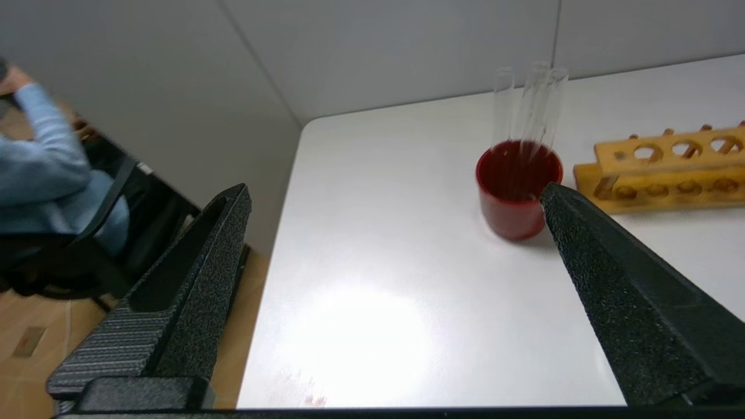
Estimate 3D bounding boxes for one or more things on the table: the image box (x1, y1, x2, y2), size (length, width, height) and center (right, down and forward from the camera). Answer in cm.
- red cup: [476, 141, 563, 241], [8.8, 7.6, 9.3], [15.6, -1.4, 41.3] cm

